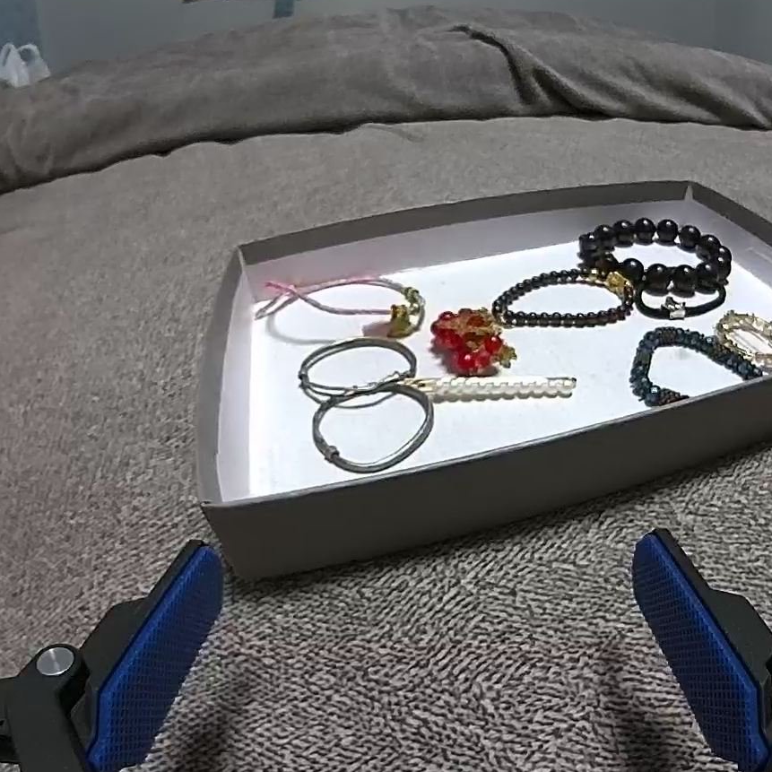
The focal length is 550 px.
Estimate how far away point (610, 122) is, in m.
0.60
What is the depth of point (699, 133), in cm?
58.0
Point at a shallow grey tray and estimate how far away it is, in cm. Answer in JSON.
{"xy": [393, 508], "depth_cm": 14.7}
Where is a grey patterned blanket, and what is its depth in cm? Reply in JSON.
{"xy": [429, 741], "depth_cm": 11.5}
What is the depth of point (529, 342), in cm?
24.5
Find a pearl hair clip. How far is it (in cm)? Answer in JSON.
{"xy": [492, 389], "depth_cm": 21.6}
